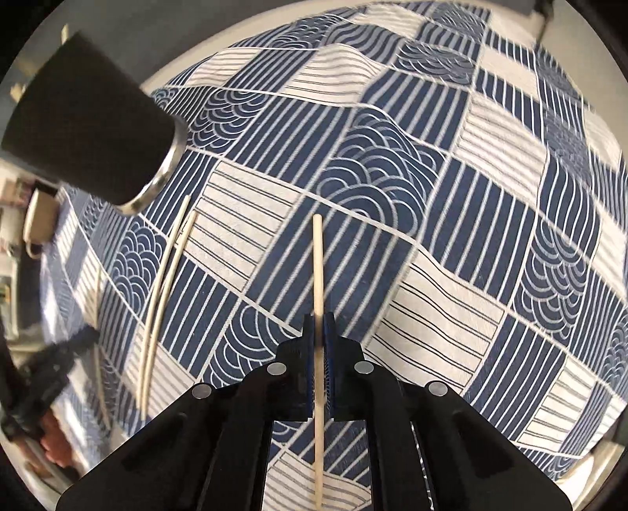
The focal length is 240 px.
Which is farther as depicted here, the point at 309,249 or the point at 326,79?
the point at 326,79

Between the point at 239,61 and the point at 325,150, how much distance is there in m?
0.189

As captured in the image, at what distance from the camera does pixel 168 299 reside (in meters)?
0.162

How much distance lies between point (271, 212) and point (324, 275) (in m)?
0.054

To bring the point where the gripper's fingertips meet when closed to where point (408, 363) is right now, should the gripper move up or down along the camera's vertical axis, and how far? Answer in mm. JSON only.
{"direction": "down", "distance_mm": 21}

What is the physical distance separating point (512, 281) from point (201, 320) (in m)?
0.210

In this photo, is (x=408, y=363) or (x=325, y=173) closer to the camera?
(x=408, y=363)

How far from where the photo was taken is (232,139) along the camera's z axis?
0.574 feet

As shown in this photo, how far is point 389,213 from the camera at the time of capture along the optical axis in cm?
13.9

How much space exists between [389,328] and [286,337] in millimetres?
60

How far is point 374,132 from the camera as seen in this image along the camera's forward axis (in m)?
0.149

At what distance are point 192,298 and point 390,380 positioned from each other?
143 millimetres

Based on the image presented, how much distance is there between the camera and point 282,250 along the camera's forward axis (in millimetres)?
149

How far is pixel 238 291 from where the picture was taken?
0.493ft

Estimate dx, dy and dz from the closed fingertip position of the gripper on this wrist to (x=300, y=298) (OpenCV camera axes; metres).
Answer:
(-0.008, -0.015, 0.012)

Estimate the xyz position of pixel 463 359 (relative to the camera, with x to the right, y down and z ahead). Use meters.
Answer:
(0.089, 0.058, 0.115)

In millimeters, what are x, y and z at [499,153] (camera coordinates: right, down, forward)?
(140, -81, 127)

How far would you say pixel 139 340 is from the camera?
0.535 ft

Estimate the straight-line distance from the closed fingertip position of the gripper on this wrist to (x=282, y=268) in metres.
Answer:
0.042

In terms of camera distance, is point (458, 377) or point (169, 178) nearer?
point (458, 377)

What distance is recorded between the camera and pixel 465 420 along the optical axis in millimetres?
49

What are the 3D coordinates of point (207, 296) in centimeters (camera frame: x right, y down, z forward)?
(-7.3, 2.3, 15.5)

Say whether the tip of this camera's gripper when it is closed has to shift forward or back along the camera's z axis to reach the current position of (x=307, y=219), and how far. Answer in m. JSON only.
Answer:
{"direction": "forward", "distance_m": 0.019}

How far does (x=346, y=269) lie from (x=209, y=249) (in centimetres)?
9.6

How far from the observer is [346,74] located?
0.163 metres
